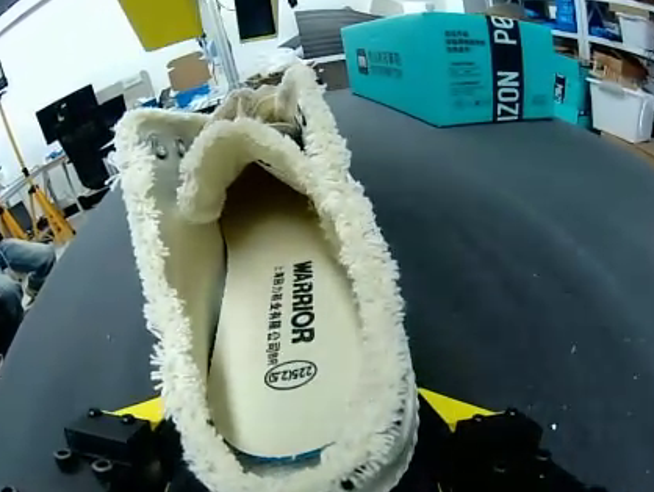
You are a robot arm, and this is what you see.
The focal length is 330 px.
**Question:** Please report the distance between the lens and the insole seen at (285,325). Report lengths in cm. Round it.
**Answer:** 11 cm.

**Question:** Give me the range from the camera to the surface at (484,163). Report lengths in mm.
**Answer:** 273 mm.

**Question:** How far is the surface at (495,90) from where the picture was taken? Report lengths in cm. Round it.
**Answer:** 35 cm.

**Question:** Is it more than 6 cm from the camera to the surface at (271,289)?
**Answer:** Yes.

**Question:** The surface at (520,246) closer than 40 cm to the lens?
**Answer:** Yes.

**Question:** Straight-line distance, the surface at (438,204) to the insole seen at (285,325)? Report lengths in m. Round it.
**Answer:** 0.16 m.

